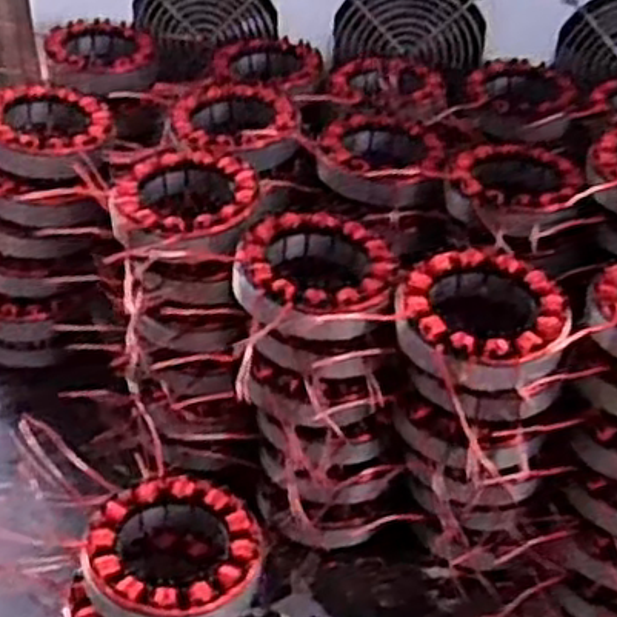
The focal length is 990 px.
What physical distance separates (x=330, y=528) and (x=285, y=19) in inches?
15.67

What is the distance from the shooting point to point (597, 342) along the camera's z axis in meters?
0.51

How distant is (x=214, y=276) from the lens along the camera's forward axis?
0.56 m

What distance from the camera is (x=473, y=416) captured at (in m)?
0.51

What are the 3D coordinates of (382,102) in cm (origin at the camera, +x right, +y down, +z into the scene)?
(5.1, -14.4, 69.4)

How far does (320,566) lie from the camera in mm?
593

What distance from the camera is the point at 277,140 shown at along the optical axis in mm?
632

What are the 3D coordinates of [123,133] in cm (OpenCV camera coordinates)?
(-13.4, -12.7, 71.7)

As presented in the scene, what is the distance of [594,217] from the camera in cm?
60.5

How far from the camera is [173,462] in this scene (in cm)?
62.6

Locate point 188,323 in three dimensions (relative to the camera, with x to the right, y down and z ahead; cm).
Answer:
(-7.1, 0.9, 58.4)

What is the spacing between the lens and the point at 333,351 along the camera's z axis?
1.751 feet

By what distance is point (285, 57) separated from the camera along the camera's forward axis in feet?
2.51
